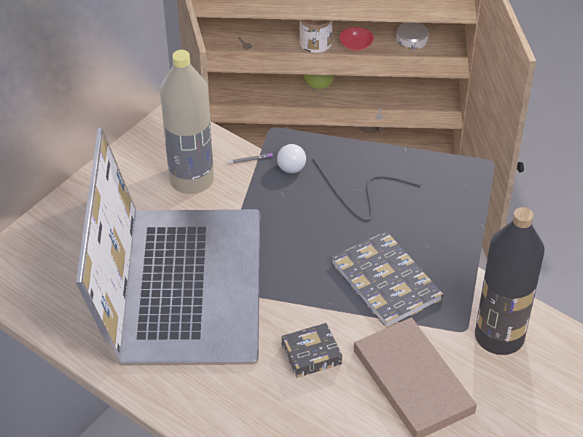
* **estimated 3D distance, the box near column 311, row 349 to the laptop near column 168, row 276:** 31 cm
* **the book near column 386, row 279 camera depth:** 225 cm
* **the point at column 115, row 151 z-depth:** 250 cm
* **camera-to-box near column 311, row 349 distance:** 213 cm
